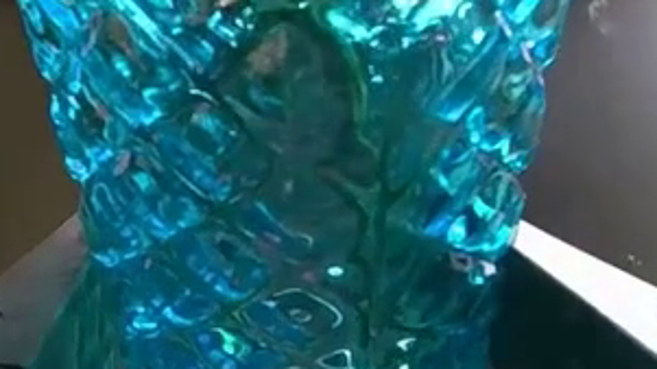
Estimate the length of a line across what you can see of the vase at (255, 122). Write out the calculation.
Actual span ≈ 5.3 cm
Edges: (53, 122), (538, 122)
Apparent span = 538 − 53 = 485 px
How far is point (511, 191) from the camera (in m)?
0.08
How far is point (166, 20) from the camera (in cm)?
6.2
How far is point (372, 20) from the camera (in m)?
0.06
